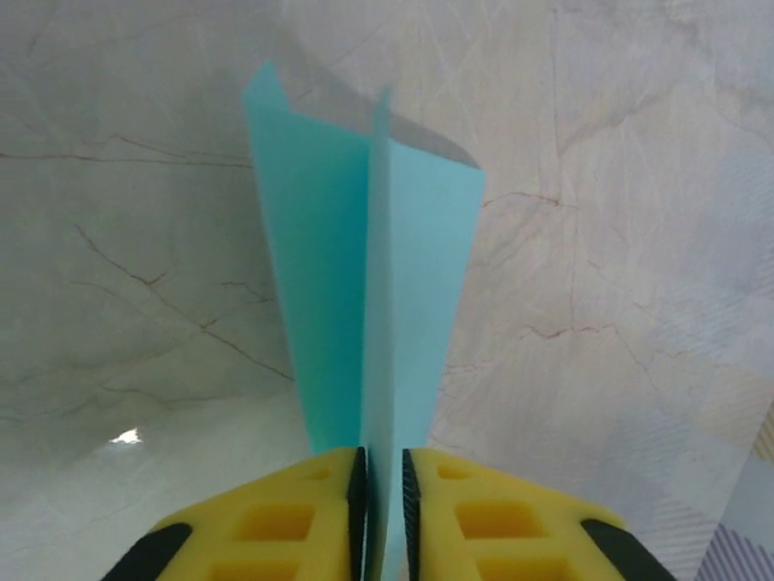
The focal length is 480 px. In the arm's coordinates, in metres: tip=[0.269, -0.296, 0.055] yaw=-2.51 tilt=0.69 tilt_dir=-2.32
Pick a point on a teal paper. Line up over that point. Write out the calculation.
Teal paper: pixel (369, 218)
Where the gripper would land: (292, 396)
Error right in the picture ≈ 0.025 m
Error up in the picture ≈ 0.041 m
Picture right, in the arm's axes = (cos(yaw), sin(yaw)) = (cos(-2.51), sin(-2.51)) = (-0.807, -0.590)
Picture up, in the arm's axes = (-sin(yaw), cos(yaw)) = (0.590, -0.807)
Move = error right · picture right + error up · picture up = 0.025 · (-0.807, -0.590) + 0.041 · (0.590, -0.807) = (0.004, -0.048) m
Goal = tip + move = (0.269, -0.296) + (0.004, -0.048) = (0.273, -0.344) m
Distance to move = √(0.004² + (-0.048)²) = 0.048 m
Lined up before the move (within 0.02 m)? 0.048 ≥ 0.02, so no
